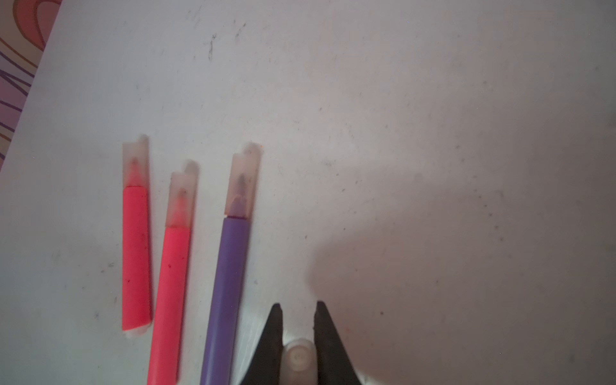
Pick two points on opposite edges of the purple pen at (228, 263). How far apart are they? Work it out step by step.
Actual size ~ 1.5 cm
Edges: (217, 262), (244, 266)
Apparent size = sqrt((244 - 217)**2 + (266 - 262)**2) = 27 px
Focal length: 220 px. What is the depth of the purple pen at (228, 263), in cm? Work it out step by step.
Depth = focal length * actual size / apparent size = 220 * 1.5 / 27 = 12.2 cm
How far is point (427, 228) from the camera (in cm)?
10.1
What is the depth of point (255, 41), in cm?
15.7
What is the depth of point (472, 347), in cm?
8.9
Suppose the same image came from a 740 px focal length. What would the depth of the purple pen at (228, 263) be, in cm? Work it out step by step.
Depth = focal length * actual size / apparent size = 740 * 1.5 / 27 = 41.1 cm
